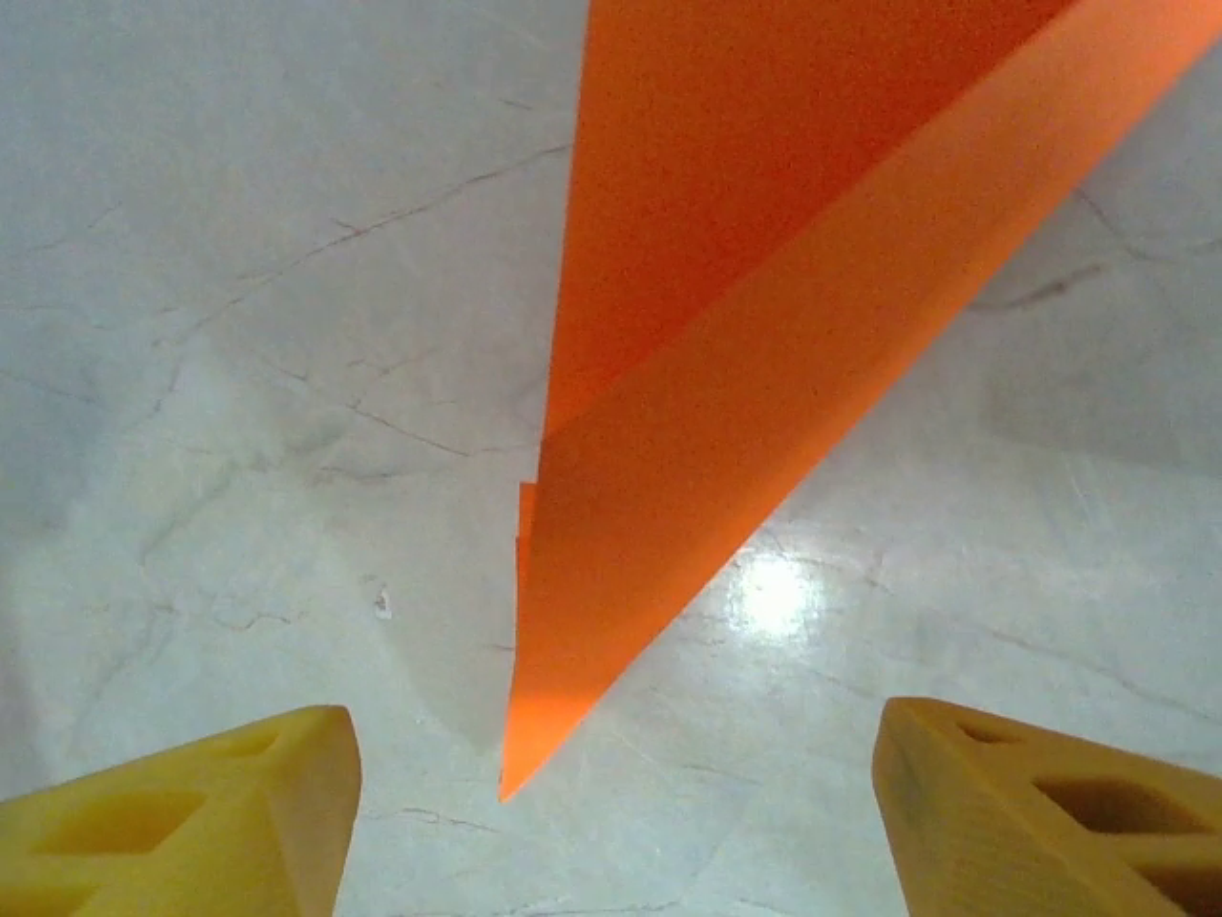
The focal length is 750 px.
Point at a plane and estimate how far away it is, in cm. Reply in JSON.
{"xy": [764, 325], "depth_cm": 12.2}
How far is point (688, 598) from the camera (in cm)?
15.0
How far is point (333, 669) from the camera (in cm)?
21.1
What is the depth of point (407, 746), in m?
0.209
